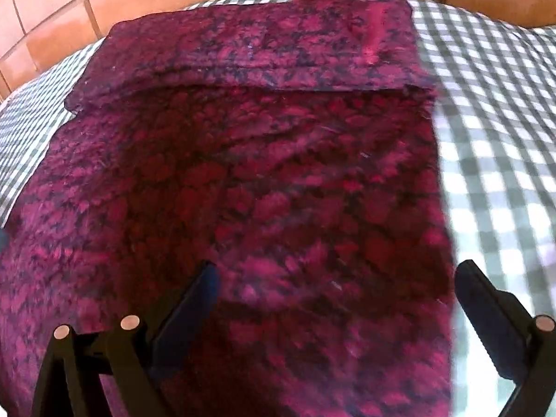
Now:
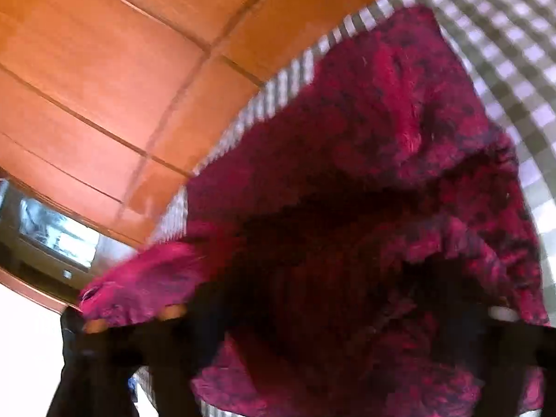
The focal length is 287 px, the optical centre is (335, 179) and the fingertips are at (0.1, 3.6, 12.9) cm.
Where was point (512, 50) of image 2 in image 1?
[453, 66]
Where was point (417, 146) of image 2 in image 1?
[373, 61]
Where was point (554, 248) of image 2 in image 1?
[450, 170]
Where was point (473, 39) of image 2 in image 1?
[428, 47]
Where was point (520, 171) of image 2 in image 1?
[434, 119]
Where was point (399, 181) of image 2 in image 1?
[349, 73]
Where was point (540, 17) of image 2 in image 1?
[483, 64]
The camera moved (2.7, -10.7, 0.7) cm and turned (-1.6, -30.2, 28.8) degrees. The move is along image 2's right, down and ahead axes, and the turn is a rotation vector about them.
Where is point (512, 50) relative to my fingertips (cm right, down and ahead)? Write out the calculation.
In image 1: (453, 66)
Lens distortion: large, but it has little effect on this depth
Without the rotation = (453, 66) rotated by (1.6, 30.2, -28.8) degrees = (578, -99)
Shift in y = -99 − 50 = -149 px
Pixels from centre = -99 − 179 = -278 px
Depth = (focal length × move down − pixels from centre × move ahead) / shift = (287 × (-10.7) − (-278) × 0.7) / (-149) = (-3070.9 − (-194.6)) / (-149) = -2876.3 / (-149) = 19.3 cm
Right of the camera ≈ 15.2 cm
Down from the camera ≈ -11.1 cm
From the fingertips = (right, down, depth) − fingertips = (15.2, -11.1, 19.3) − (0.1, 3.6, 12.9) = (15.1, -14.7, 6.4) cm
If I closed now, would that point be between the fingertips? no
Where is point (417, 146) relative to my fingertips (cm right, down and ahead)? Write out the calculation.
In image 1: (373, 61)
Lens distortion: small
Without the rotation = (373, 61) rotated by (1.6, 30.2, -28.8) degrees = (465, -16)
Shift in y = -16 − 146 = -162 px
Pixels from centre = -16 − 179 = -195 px
Depth = (focal length × move down − pixels from centre × move ahead) / shift = (287 × (-10.7) − (-195) × 0.7) / (-162) = (-3070.9 − (-136.5)) / (-162) = -2934.4 / (-162) = 18.1 cm
Right of the camera ≈ 5.3 cm
Down from the camera ≈ -2.2 cm
From the fingertips = (right, down, depth) − fingertips = (5.3, -2.2, 18.1) − (0.1, 3.6, 12.9) = (5.2, -5.8, 5.2) cm
If I closed now, would that point be between the fingertips? no
